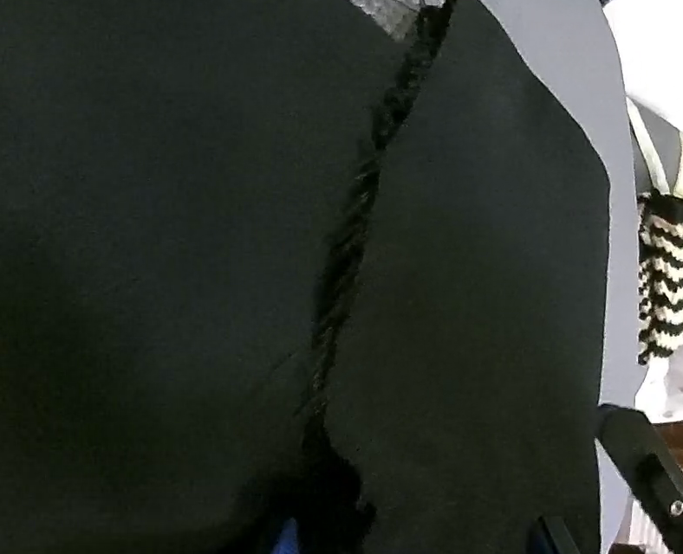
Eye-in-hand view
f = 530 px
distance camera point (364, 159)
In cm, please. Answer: 14.1
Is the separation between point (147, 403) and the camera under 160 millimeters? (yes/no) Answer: yes
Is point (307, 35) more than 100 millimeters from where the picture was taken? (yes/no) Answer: yes
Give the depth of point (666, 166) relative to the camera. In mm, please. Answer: 763
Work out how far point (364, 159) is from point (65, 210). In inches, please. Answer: 3.3
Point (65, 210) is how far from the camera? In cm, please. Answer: 7.8
